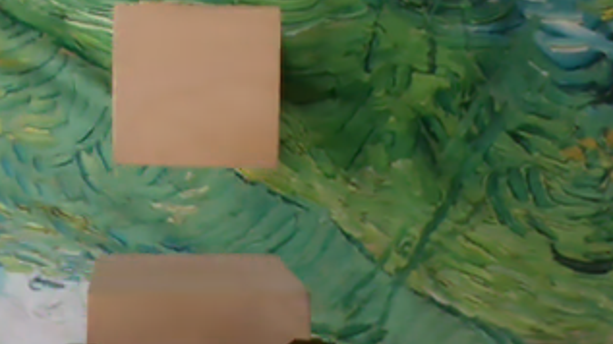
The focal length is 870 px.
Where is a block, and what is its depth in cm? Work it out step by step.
Pixel: (196, 53)
Edge pixels: (113, 85), (279, 85)
Apparent size = 279 − 113 = 166 px
True size ≈ 6.0 cm
Distance from the camera = focal length × true size ÷ apparent size = 870 × 6.0 ÷ 166 = 31.4 cm
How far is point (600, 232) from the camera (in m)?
0.543
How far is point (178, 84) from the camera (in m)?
0.312
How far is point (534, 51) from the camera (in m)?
0.539
